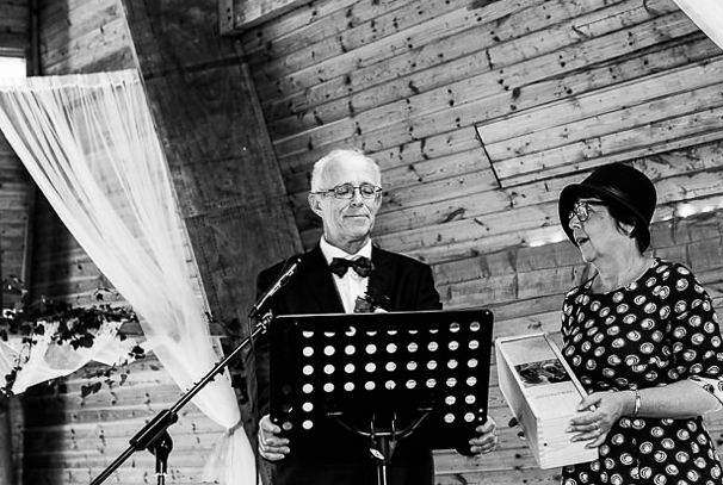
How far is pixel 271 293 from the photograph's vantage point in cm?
265

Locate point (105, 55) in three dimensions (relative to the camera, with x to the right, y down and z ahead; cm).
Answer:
(-131, -96, 614)

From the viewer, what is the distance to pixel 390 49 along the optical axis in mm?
4689

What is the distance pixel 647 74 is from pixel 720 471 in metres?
1.85

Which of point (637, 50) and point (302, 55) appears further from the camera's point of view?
point (302, 55)

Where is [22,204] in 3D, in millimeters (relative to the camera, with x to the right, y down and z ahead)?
(-1922, -216, 6774)

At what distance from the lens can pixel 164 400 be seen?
19.8 ft

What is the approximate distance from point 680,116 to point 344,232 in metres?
1.64

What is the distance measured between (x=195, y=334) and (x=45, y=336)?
2.49 feet

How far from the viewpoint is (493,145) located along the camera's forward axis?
445cm

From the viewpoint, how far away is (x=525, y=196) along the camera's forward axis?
4.44 m

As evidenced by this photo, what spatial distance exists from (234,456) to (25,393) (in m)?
2.22

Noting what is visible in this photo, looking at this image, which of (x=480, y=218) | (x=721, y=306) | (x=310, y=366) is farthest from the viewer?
(x=480, y=218)

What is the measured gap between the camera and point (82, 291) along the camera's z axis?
647 centimetres

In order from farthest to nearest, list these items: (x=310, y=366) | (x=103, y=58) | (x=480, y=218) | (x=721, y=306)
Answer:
1. (x=103, y=58)
2. (x=480, y=218)
3. (x=721, y=306)
4. (x=310, y=366)

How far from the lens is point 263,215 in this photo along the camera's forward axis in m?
5.13

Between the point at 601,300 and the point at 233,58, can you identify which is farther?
the point at 233,58

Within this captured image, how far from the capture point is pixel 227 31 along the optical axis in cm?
515

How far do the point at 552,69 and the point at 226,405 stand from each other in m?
1.92

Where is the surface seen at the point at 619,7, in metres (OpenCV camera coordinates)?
(0.87, -0.79, 3.96)

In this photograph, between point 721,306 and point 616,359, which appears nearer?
point 616,359

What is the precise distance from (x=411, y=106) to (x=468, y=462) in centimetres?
143

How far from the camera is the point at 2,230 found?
6753 mm
